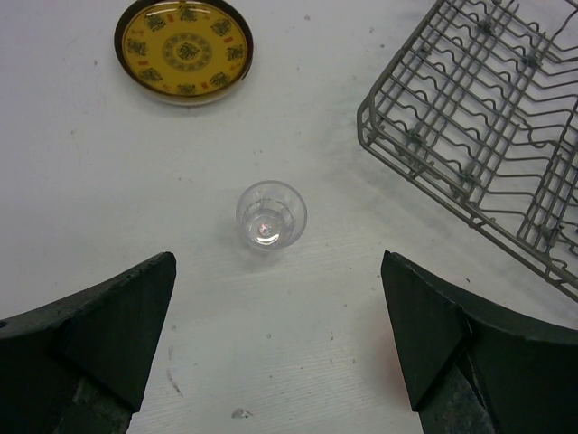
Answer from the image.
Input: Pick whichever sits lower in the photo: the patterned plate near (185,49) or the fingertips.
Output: The fingertips are lower in the photo.
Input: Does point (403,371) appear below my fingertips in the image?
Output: Yes.
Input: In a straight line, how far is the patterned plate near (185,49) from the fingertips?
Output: Distance is 35.8 cm.
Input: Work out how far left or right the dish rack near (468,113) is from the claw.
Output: Estimate: 24.1 cm right.
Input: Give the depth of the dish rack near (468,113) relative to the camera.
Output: 46.4 cm.
